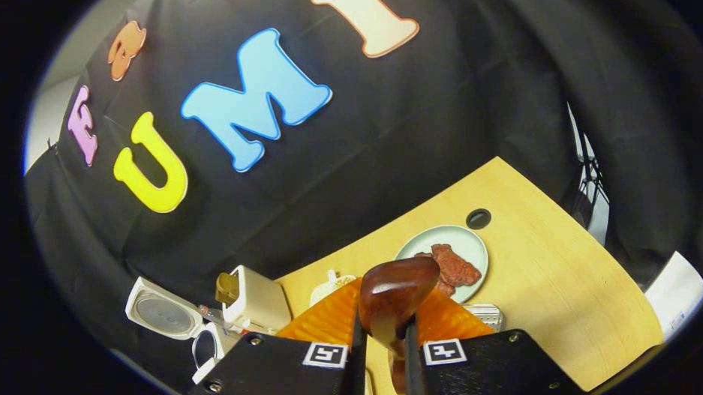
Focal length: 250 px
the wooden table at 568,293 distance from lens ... 0.230 m
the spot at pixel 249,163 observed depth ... 0.633 m
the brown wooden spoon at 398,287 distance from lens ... 0.078 m
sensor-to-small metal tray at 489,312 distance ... 0.239 m
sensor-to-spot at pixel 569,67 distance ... 0.295 m
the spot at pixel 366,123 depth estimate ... 0.600 m
